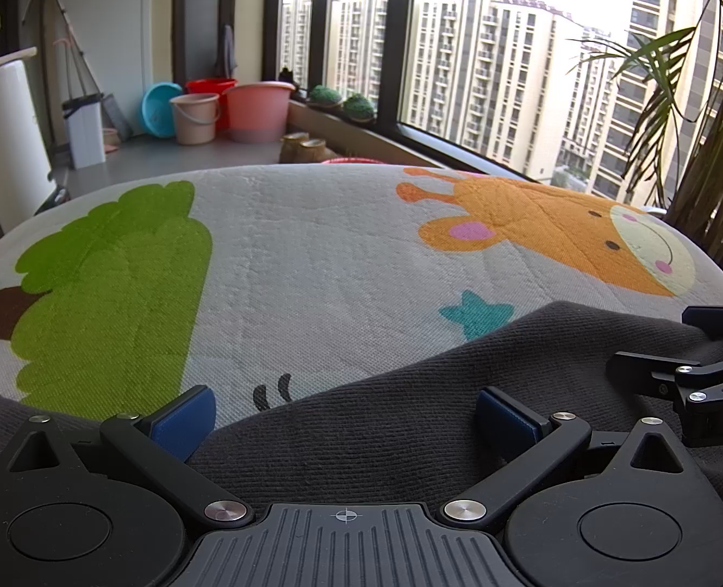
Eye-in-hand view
* **farther from viewpoint the spot at pixel (604, 253) vs the spot at pixel (267, 538):** the spot at pixel (604, 253)
* **far object the spot at pixel (199, 63) vs the spot at pixel (94, 182):** the spot at pixel (199, 63)
* **farther from lens, the spot at pixel (234, 101) or the spot at pixel (223, 200):** the spot at pixel (234, 101)
* **Euclidean the spot at pixel (604, 253)–the spot at pixel (234, 101):** 2.23 m
